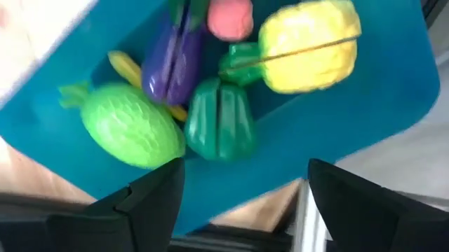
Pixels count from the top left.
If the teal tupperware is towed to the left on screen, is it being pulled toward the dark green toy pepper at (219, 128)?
yes

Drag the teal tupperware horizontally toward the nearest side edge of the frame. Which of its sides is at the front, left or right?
right

